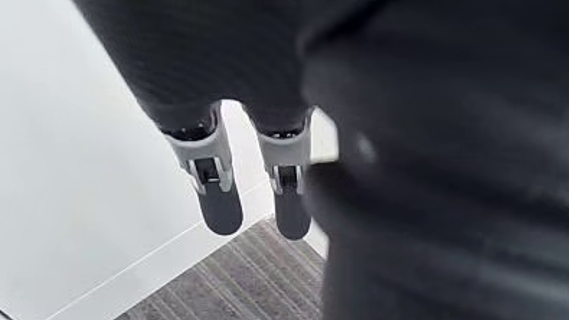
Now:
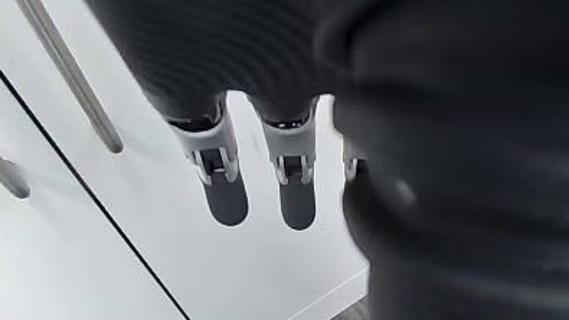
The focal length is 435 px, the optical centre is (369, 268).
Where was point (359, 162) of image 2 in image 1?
on the gripper
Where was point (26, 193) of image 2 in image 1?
out of view
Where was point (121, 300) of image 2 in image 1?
out of view
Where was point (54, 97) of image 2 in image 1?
out of view
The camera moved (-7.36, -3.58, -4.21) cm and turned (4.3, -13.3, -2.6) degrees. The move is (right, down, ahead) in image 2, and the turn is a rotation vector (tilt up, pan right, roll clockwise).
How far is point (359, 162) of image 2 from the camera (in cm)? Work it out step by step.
In image 1: it moves with the camera, so can't triangulate
Estimated depth ~ 6.0 cm
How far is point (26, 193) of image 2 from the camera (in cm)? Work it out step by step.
In image 1: out of view, so can't triangulate
Estimated depth ~ 41.1 cm
